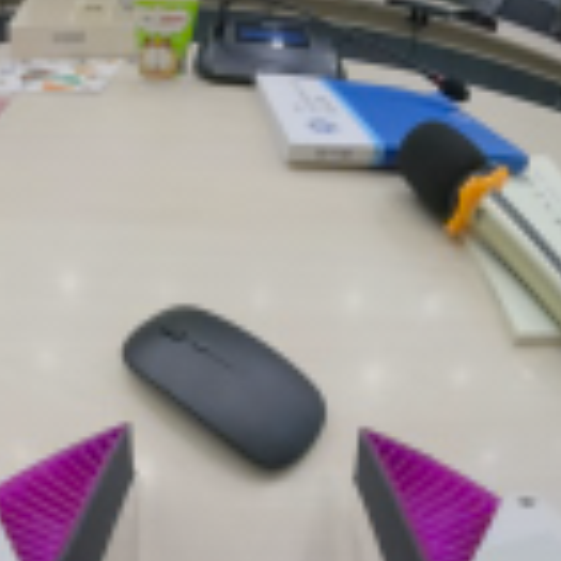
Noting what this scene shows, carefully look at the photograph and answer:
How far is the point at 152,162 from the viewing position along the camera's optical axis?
1.315 feet

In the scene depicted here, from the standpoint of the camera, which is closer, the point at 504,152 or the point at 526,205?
the point at 526,205

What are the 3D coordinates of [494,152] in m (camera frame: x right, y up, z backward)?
(0.239, 0.138, -0.466)

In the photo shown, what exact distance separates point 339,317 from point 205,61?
0.431 metres

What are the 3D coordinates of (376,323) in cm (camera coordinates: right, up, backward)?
(6.3, -2.8, -29.9)

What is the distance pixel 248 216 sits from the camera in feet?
1.189

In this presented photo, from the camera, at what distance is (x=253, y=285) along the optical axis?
307mm

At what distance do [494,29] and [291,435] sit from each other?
1978mm

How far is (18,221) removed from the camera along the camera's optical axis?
31.4cm

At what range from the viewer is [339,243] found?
35.5 cm

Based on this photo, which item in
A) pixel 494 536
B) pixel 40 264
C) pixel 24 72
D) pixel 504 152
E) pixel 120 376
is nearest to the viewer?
pixel 494 536

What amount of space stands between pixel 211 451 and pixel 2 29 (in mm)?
2110

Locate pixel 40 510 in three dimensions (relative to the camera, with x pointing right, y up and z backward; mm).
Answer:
(-60, -60, -98)

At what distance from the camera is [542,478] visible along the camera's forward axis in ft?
0.736

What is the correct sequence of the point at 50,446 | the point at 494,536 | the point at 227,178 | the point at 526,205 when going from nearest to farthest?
1. the point at 494,536
2. the point at 50,446
3. the point at 227,178
4. the point at 526,205

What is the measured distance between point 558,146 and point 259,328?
652 mm

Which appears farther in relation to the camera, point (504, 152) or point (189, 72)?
point (189, 72)

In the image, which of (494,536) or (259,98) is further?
(259,98)

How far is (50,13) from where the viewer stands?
57.5cm

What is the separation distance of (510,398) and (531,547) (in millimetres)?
207

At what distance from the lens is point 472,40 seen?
160.6 cm

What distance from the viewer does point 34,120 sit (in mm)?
437

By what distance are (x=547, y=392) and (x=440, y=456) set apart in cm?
10.5
